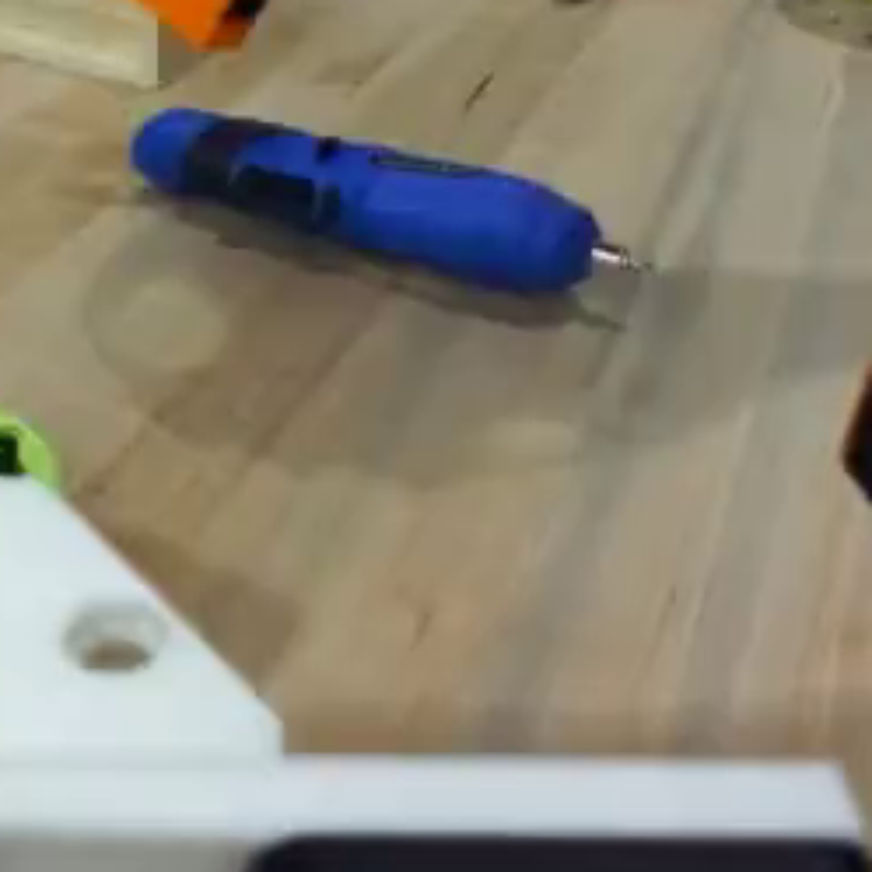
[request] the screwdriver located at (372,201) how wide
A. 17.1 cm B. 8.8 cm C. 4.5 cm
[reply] C
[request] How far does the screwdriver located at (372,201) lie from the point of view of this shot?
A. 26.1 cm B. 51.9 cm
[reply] B
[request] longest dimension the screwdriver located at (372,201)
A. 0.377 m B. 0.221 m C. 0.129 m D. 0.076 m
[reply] B
